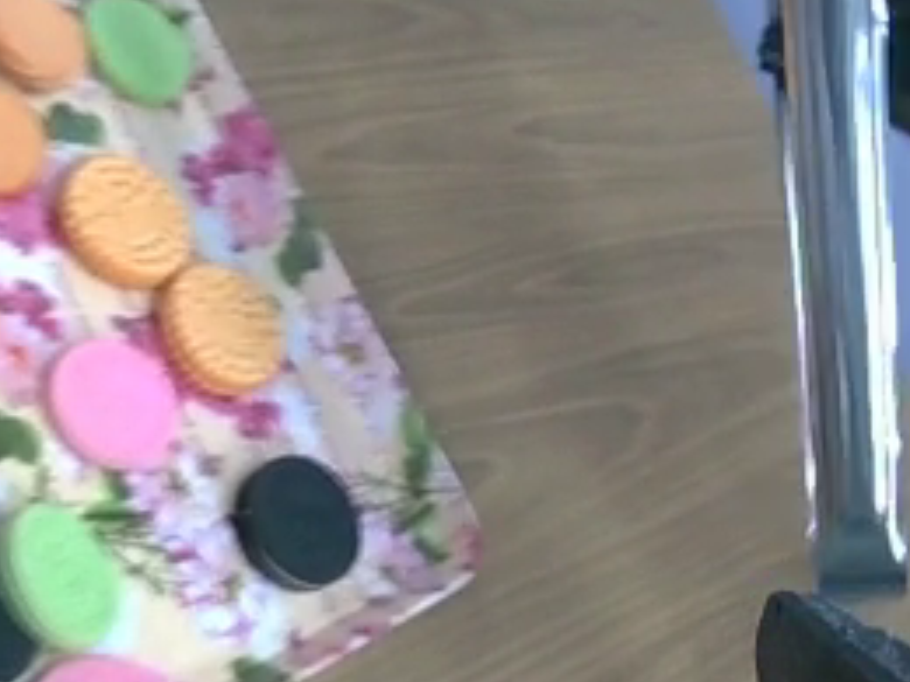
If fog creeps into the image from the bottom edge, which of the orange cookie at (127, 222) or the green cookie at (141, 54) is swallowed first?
the orange cookie
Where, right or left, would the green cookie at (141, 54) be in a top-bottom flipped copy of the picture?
left
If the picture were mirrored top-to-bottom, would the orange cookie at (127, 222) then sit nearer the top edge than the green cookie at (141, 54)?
yes
